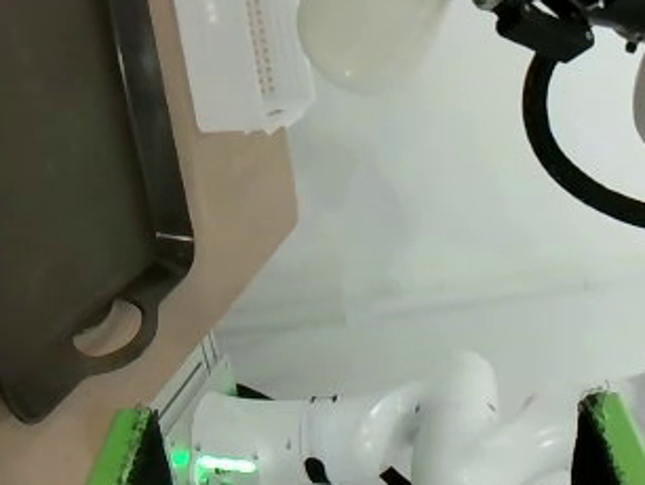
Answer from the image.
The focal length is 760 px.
Depth of the point at [127, 342] from the viewer?
a: 0.57 metres b: 0.18 metres c: 0.32 metres
Answer: a
Can you tell if the point at [353, 321] is closer to the camera than the point at [1, 268]?
a: Yes b: No
Answer: b
What is the distance between the camera and the point at [557, 216]?
a: 1.68 metres b: 3.25 metres
Answer: a
Tell me how far into the scene the point at [443, 203] sits, measured from the camera.
a: 0.96 metres b: 3.10 metres c: 5.58 metres d: 1.73 metres
Answer: d
